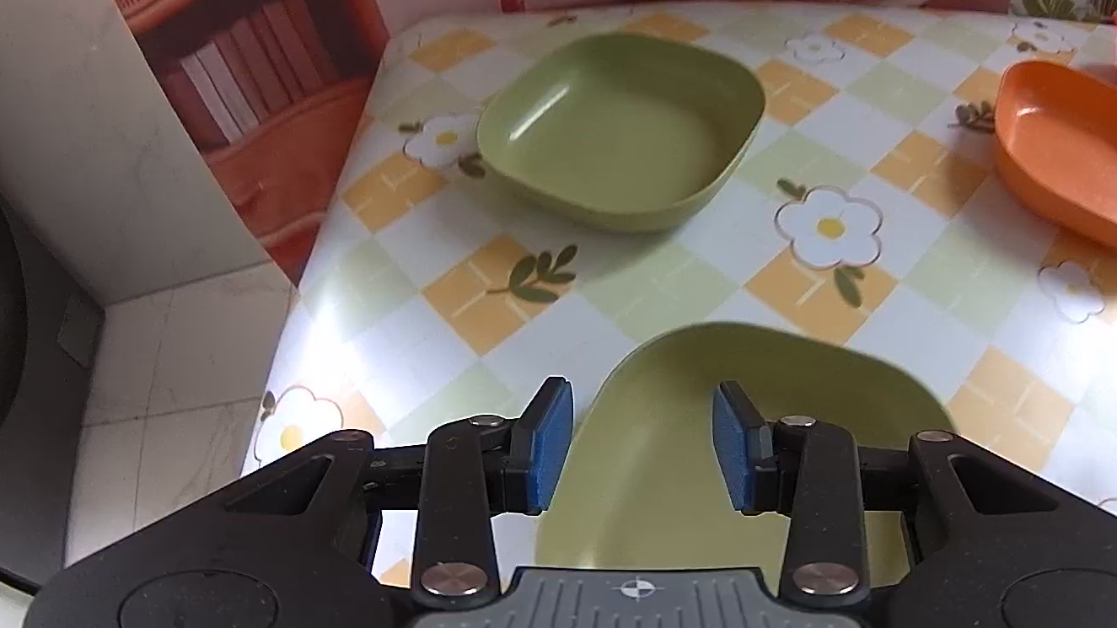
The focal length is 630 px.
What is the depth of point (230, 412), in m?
0.84
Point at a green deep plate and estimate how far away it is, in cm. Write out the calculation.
Position in the image: (625, 131)
Endpoints: (512, 81), (731, 171)
Span in pixels = sqrt((731 - 512)^2 + (171 - 81)^2) = 237 px
Actual span: about 14.6 cm
Depth = focal length * actual span / span in pixels = 630 * 14.6 / 237 = 38.8 cm
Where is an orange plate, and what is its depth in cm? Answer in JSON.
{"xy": [1083, 151], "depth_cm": 34.9}
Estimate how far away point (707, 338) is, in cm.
25.3
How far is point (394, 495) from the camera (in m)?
0.09
